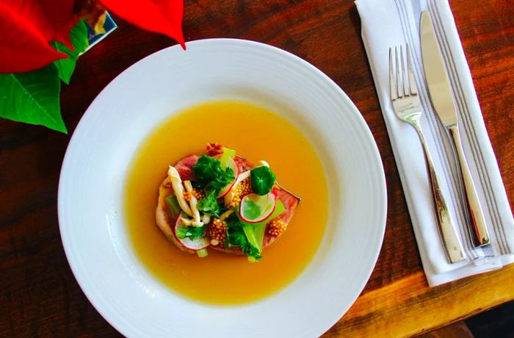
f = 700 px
Q: Whats the length of the silver fork
I need it in millimeters. Roughly is fine. Don't use digits.
A: Two hundred five millimetres.
Q: What's the camera's distance to the silver fork (millimeters)? Roughly is fine. Don't use digits.
A: Six hundred fifty-three millimetres.
Q: I need the width of the golden broth. I need it in millimeters. Roughly is fine. Don't use digits.
A: One hundred eighty-eight millimetres.
Q: How far are the golden broth at <253, 147> and the sliced meat at <189, 175> from each other (millimeters)? Roughly is fine. Don't use digits.
A: Sixty-eight millimetres.
Q: Depth estimate for the table knife, please. I need it in millimeters. Roughly is fine. Don't use digits.
A: Six hundred fifty-five millimetres.
Q: I'm about to grab the radish slice at <235, 176>. How wide is it (millimeters)? Roughly is fine. Don't use digits.
A: Thirty-six millimetres.
Q: Width of the thin white radish slice at <256, 207> please. I need it in millimeters. Roughly is fine. Don't use digits.
A: Thirty-four millimetres.
